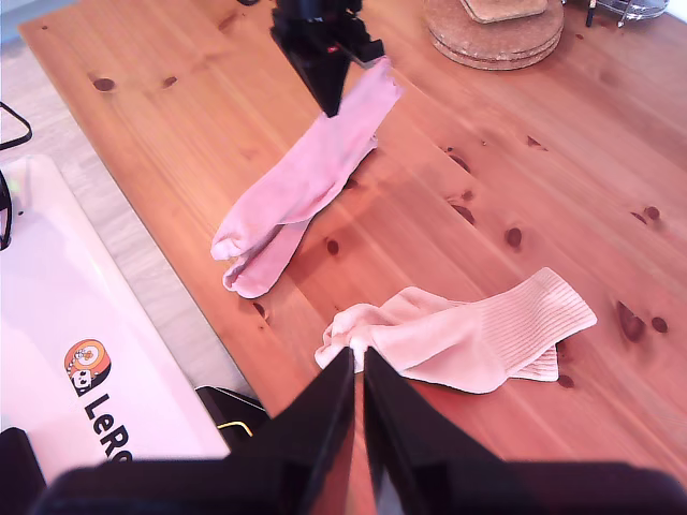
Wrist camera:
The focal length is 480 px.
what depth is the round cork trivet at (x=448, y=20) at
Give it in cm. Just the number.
62.8
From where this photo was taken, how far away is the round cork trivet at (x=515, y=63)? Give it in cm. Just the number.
61.8
